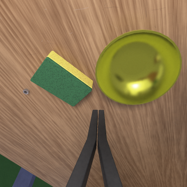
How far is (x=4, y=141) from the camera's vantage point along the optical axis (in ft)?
1.755

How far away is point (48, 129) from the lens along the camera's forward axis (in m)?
0.470

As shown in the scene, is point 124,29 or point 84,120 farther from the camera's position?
point 84,120

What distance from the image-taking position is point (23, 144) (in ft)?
1.780

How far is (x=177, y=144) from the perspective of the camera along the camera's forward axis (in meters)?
0.471

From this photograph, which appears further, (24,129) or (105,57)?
(24,129)

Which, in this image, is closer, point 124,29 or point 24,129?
point 124,29

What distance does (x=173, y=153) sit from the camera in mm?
510

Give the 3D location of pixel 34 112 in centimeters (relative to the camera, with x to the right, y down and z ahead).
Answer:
(-17.1, 5.6, 42.0)

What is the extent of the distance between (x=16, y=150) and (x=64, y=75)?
0.460 meters

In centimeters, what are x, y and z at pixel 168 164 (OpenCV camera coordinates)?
(32.1, 30.8, 57.2)

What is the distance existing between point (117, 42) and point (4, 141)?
1.766 ft

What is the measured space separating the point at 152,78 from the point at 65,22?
0.673 feet

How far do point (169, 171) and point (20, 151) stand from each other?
65.4cm

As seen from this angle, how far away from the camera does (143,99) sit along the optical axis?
0.965 ft

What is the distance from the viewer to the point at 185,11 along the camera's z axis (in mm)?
222

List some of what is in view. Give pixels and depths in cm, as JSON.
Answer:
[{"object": "sponge", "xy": [62, 79], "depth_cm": 29.1}, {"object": "nut", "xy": [25, 91], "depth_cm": 36.6}, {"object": "bowl", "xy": [138, 67], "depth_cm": 29.1}]

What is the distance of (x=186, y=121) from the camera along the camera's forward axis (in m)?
0.392
